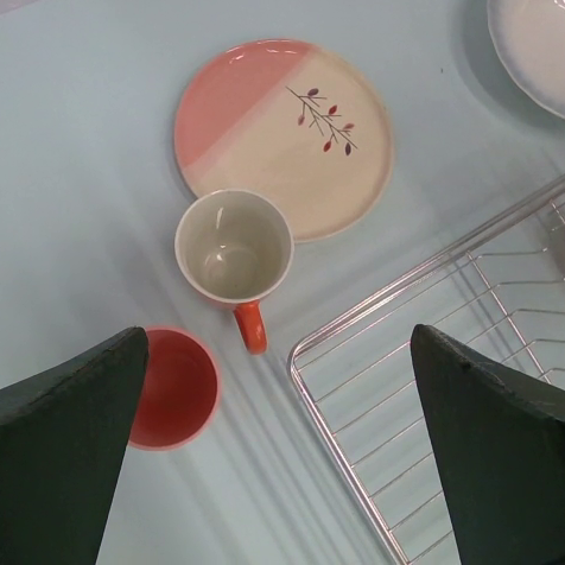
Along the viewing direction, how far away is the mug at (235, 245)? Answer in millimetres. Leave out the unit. 415
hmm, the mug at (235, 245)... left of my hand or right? left
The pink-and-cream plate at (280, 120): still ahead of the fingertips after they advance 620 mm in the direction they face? Nope
